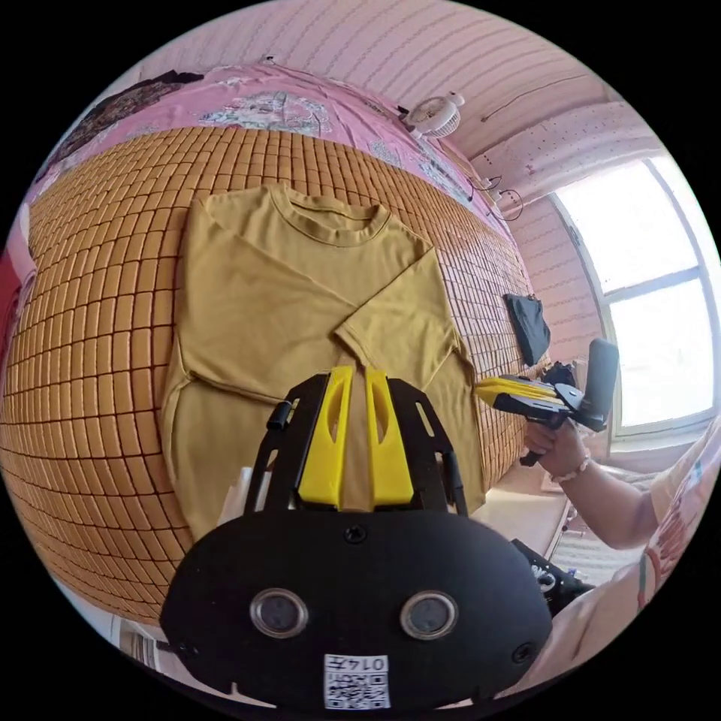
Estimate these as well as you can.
depth at the spot at x=281, y=444 (centimetres): 7
the spot at x=458, y=442 depth estimate (centimetres): 31
the spot at x=282, y=433 distance to camera (centimetres): 8
the spot at x=194, y=505 ↔ the spot at x=396, y=370 distance (centimetres): 27
the spot at x=331, y=357 vs the spot at x=396, y=370 farther: spot at x=396, y=370
camera range to the spot at x=194, y=505 (centimetres): 13
